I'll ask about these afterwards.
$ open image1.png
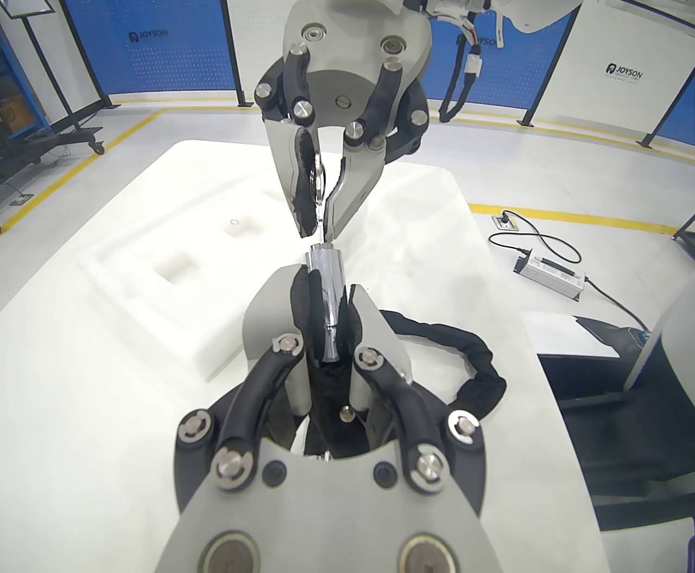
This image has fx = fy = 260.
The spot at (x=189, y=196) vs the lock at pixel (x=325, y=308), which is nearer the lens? Closer: the lock at pixel (x=325, y=308)
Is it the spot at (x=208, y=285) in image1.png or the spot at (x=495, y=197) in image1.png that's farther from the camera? The farther one is the spot at (x=495, y=197) in image1.png.
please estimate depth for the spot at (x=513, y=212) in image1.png That's 150 centimetres.
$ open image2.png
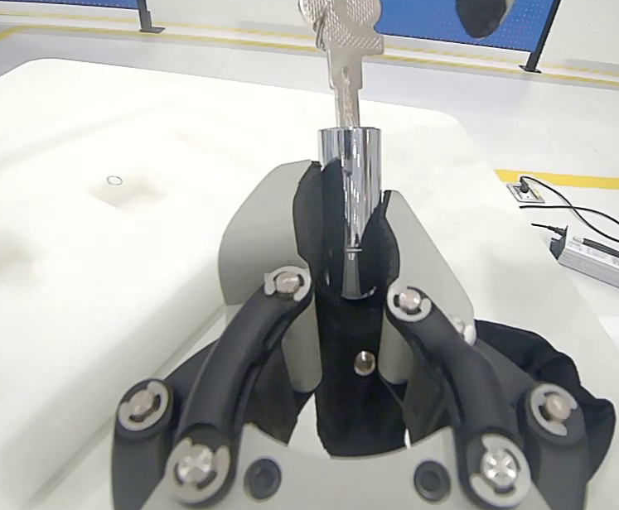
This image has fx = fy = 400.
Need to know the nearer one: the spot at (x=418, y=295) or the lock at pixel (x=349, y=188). The spot at (x=418, y=295) is nearer the lens.
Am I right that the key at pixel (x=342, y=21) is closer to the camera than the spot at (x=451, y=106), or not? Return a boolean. true
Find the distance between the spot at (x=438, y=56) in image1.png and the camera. Somewhere near 210 centimetres.
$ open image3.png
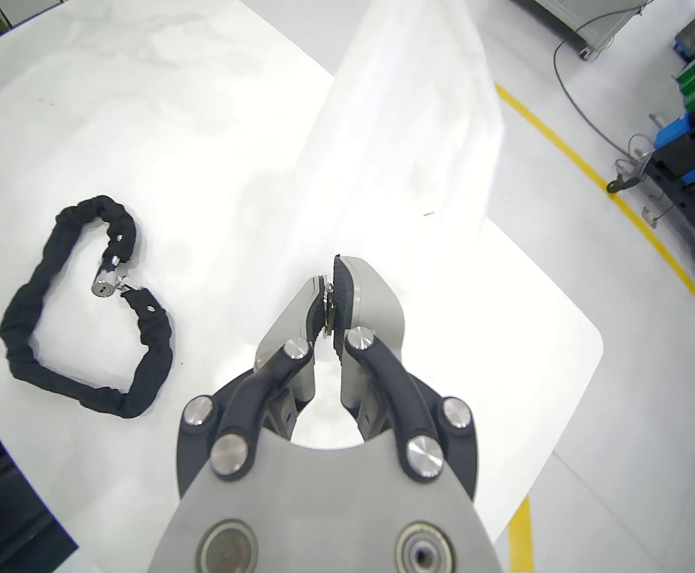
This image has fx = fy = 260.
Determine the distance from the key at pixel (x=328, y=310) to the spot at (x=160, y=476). ~27 centimetres
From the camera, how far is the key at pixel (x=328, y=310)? That's 12 centimetres.
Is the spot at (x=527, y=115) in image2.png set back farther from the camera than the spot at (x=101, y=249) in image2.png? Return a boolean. true
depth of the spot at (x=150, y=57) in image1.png It's roughly 226 centimetres from the lens.
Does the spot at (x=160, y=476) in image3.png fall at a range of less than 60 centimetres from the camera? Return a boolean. true
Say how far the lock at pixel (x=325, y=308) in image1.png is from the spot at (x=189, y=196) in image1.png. Around 33 centimetres, point to point.
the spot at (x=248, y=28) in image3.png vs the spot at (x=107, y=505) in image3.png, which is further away I'd go with the spot at (x=248, y=28) in image3.png.
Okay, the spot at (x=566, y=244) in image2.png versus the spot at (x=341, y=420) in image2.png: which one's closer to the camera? Looks like the spot at (x=341, y=420) in image2.png.
